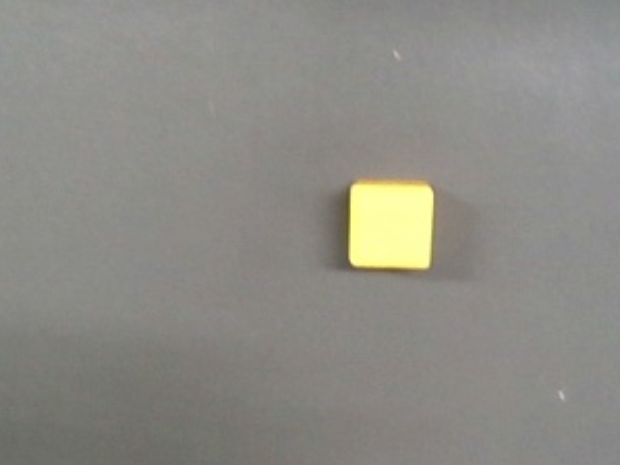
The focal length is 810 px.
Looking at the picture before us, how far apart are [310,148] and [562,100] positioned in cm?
16.9

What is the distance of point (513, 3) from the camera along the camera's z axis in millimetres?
526

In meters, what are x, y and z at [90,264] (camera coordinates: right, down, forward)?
(-0.155, 0.023, 0.571)

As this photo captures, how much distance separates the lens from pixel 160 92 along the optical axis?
0.554m

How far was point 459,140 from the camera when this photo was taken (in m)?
0.538

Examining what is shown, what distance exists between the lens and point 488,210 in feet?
1.775

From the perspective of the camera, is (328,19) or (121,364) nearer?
(328,19)

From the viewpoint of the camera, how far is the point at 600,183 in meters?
0.532

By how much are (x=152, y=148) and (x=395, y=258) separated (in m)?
0.186

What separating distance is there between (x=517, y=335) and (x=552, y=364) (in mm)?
32

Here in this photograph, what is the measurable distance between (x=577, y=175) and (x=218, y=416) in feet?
0.984

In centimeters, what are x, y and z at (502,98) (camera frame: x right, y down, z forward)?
(12.6, -8.7, 53.3)

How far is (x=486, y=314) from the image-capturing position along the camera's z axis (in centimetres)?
54.9

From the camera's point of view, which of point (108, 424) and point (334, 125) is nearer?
point (334, 125)

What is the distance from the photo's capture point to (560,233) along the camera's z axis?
53.8cm

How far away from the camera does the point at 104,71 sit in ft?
1.823

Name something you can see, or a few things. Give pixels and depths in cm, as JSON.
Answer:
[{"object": "block", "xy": [390, 223], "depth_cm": 49.4}]

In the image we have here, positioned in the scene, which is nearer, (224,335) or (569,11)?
(569,11)
